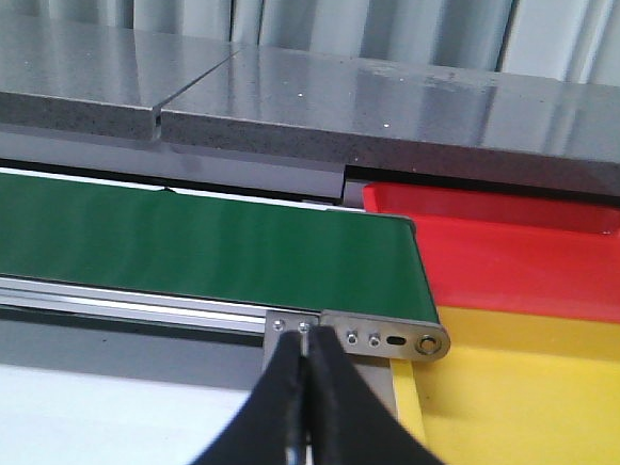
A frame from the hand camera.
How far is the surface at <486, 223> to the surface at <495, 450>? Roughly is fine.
~35 cm.
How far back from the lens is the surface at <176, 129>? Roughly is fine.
~61 cm.
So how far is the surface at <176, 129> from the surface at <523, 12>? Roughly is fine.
~87 cm.
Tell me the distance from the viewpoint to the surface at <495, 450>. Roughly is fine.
~33 cm.
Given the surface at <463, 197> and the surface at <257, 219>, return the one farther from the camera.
The surface at <463, 197>.
